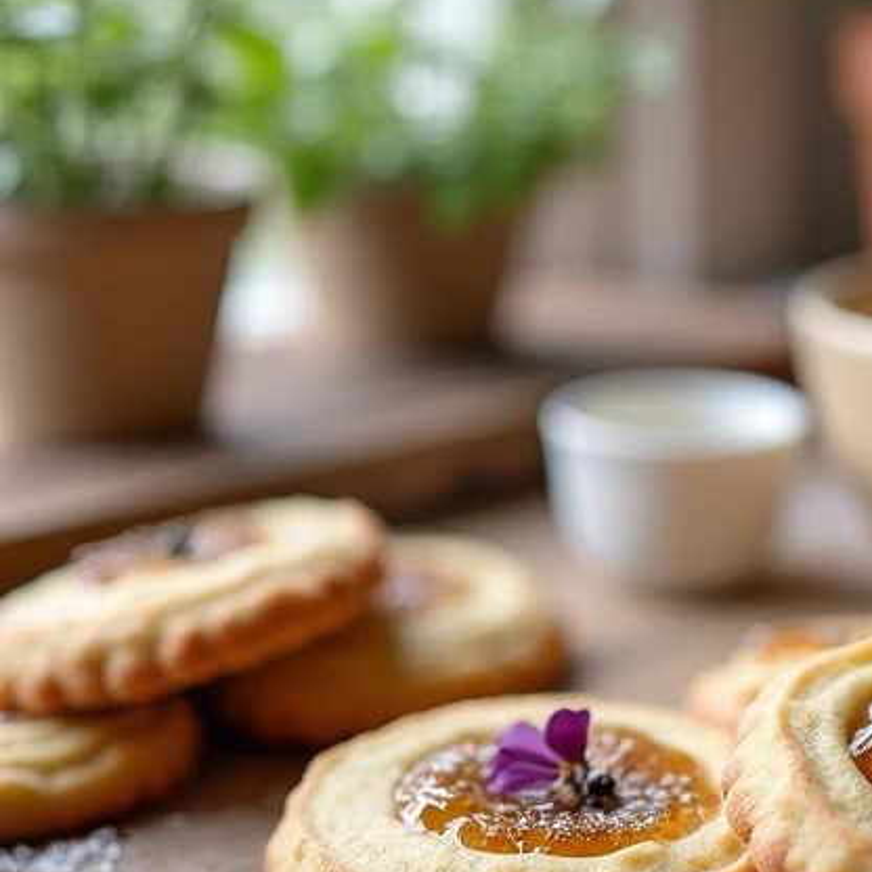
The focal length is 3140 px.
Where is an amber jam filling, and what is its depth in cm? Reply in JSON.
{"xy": [562, 808], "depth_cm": 46.0}
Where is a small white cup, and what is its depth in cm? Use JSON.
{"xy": [669, 470], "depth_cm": 59.4}
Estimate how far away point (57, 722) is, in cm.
49.6
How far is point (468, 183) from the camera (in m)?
0.692
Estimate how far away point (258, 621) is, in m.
0.497
